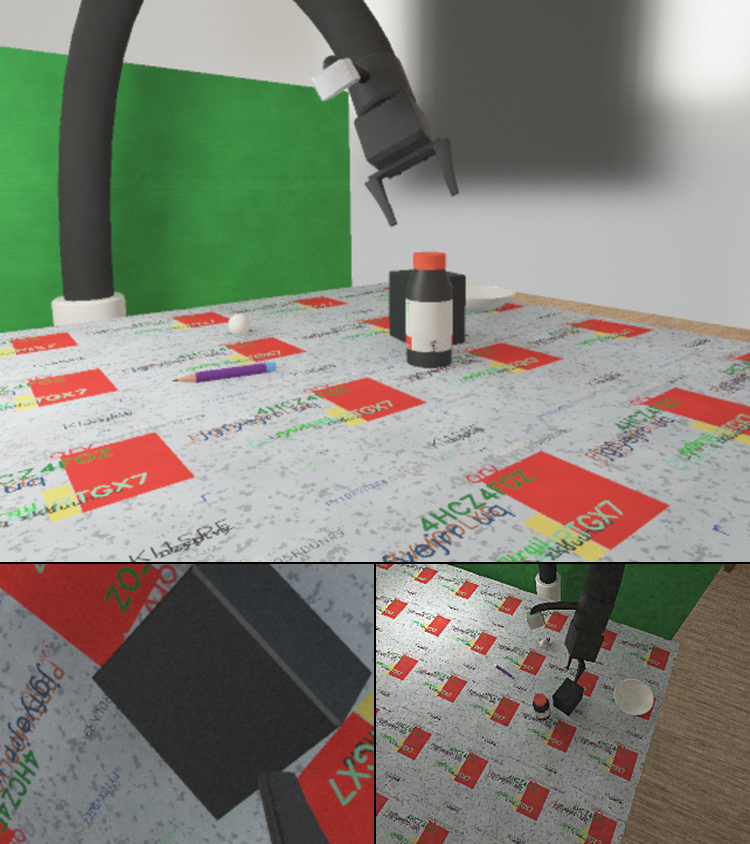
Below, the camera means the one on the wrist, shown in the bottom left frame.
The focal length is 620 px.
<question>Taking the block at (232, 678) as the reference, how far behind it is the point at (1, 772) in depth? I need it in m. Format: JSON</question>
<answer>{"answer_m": 0.147}</answer>
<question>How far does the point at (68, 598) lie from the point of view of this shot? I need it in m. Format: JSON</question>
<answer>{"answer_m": 0.293}</answer>
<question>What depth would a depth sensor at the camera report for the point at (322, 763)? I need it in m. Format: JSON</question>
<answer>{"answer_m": 0.267}</answer>
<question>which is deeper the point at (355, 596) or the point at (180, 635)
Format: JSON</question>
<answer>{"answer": "point at (355, 596)"}</answer>
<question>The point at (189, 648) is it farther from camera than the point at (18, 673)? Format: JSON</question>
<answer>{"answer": false}</answer>
